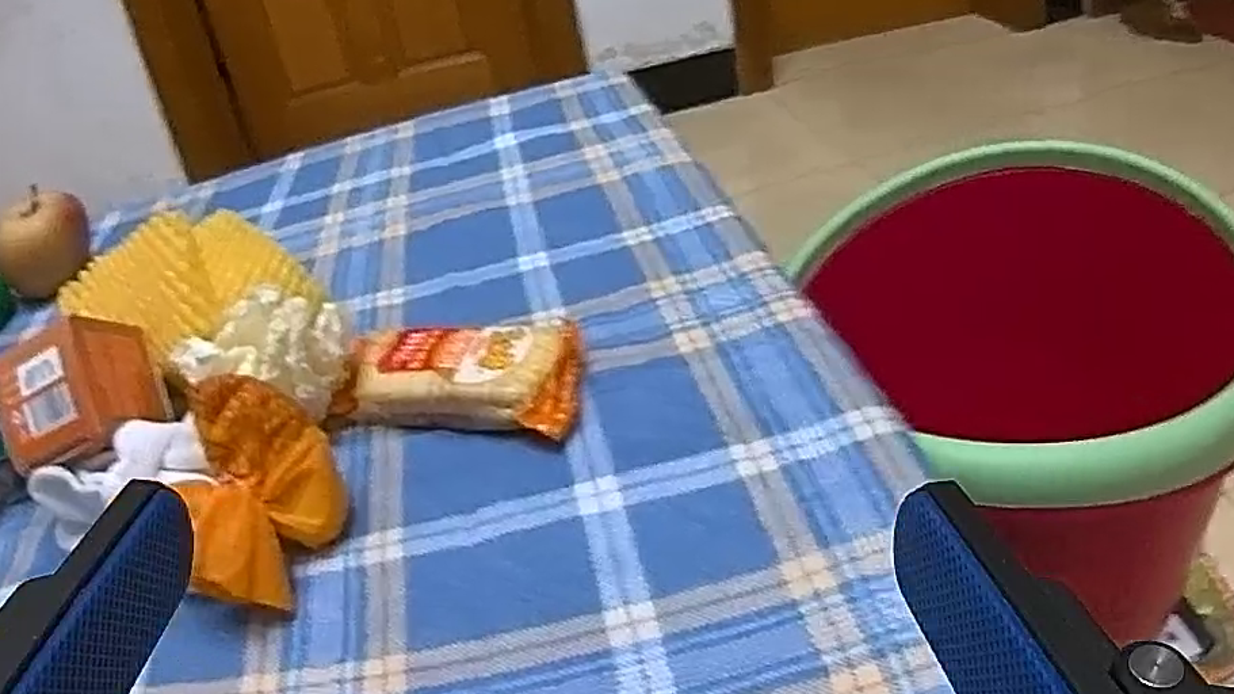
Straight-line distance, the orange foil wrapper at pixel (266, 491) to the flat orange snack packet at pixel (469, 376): 7.8 centimetres.
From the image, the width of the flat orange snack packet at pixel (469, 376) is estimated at 3.6 centimetres.
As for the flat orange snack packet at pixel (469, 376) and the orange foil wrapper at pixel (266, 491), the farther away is the flat orange snack packet.
